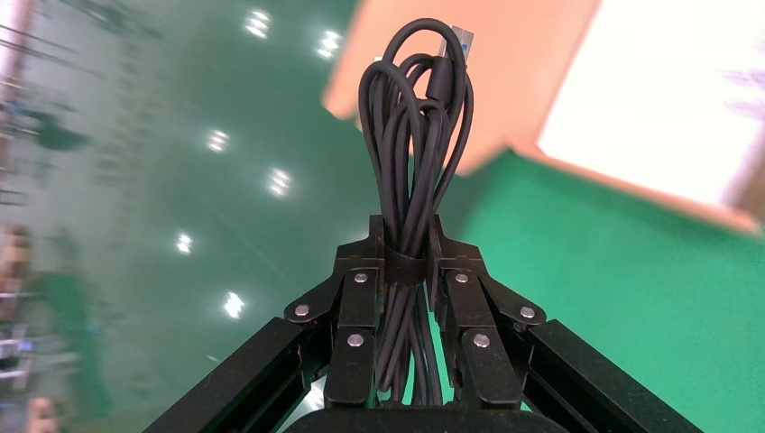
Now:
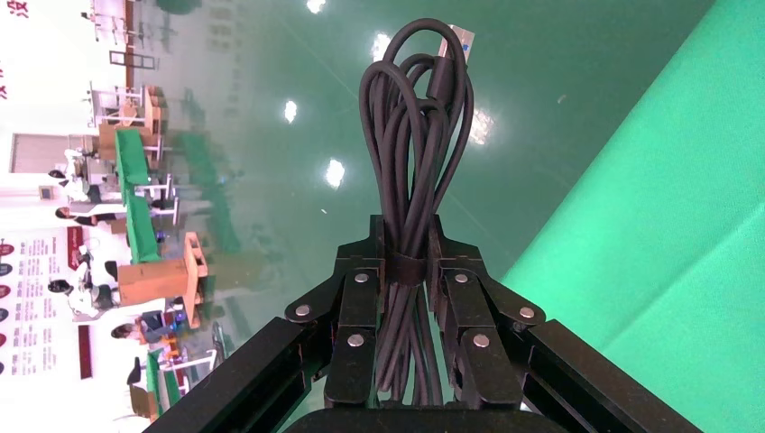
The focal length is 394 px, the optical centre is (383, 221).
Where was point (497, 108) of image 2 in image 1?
hidden
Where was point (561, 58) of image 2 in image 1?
hidden
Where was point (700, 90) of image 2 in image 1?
hidden
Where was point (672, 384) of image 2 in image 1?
out of view
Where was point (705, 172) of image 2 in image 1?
hidden
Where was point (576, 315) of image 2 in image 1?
out of view
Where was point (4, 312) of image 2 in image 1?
out of view
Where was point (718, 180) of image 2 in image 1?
hidden
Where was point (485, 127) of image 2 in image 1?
hidden
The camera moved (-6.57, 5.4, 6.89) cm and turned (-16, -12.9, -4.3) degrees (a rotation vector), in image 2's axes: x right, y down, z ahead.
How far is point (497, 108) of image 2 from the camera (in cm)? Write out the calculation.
Same point in image 1: hidden, so can't triangulate
Depth by eye: about 47.6 cm
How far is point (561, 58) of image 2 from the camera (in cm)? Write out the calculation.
Same point in image 1: hidden, so can't triangulate
Depth by eye: about 40.8 cm
